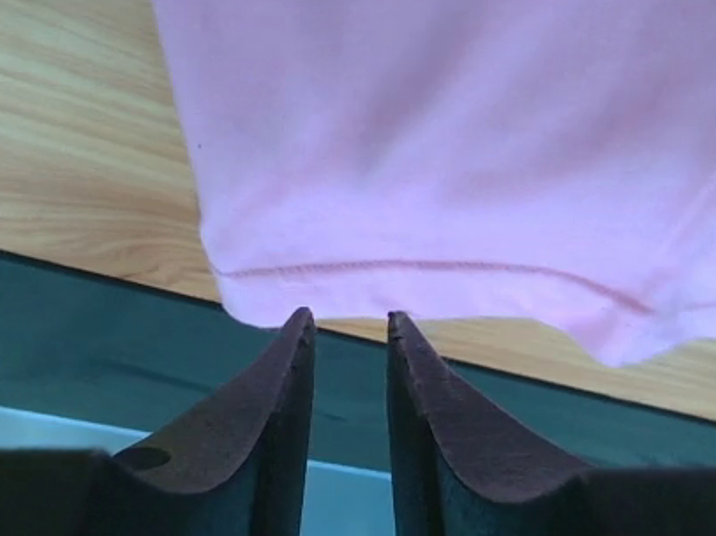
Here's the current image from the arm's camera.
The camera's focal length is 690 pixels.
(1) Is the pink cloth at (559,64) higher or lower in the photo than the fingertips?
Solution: Higher.
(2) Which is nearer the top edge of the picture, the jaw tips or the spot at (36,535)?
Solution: The jaw tips.
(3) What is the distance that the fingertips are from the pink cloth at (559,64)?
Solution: 7.0 cm.
